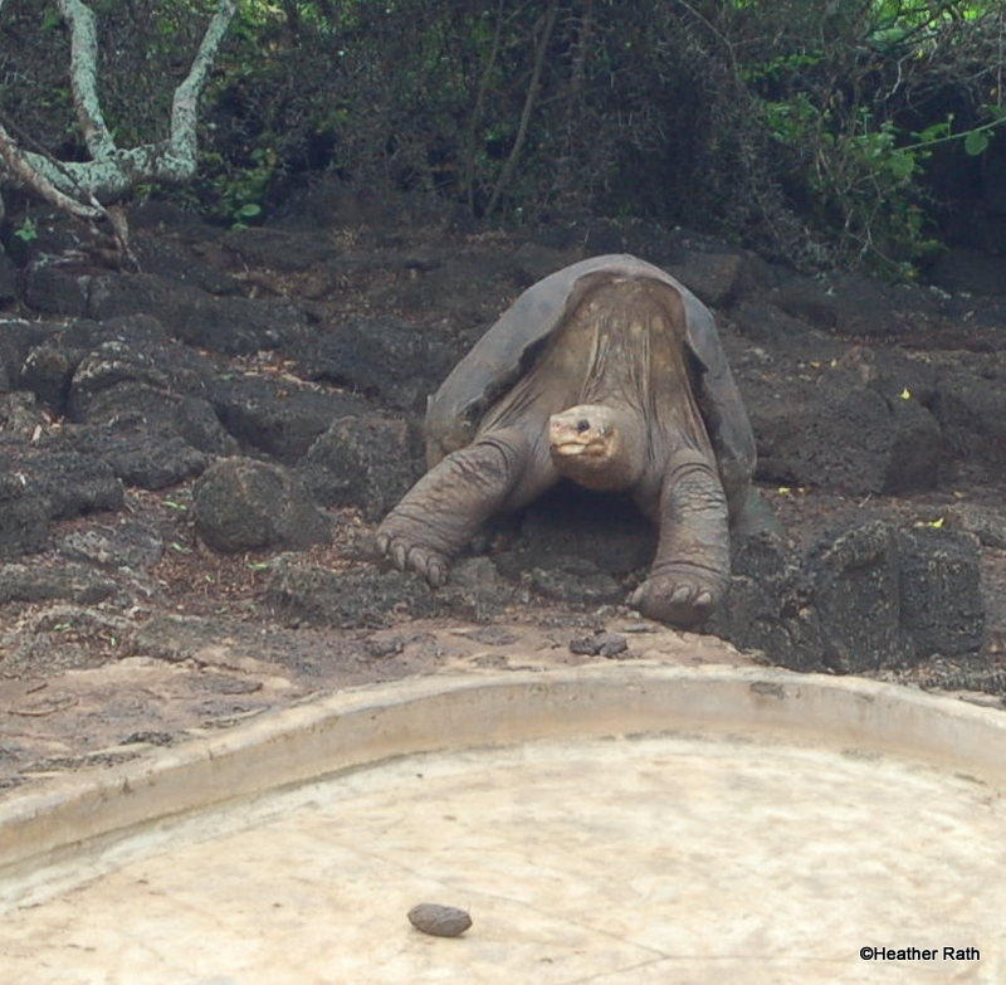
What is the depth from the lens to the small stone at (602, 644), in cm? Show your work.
Edge pixels: (569, 642), (628, 648)
Actual size across the view ≈ 14.5 cm
Apparent size = √((628 - 569)² + (648 - 642)²) = 59 px
Focal length ≈ 4040 px
Distance from the camera = focal length · actual size / apparent size = 4040 · 14.5 / 59 = 992.9 cm
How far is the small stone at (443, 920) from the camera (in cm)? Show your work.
Edge pixels: (407, 914), (472, 925)
Actual size across the view ≈ 10.4 cm
Apparent size = √((472 - 407)² + (925 - 914)²) = 66 px
Distance from the camera = focal length · actual size / apparent size = 4040 · 10.4 / 66 = 636.6 cm
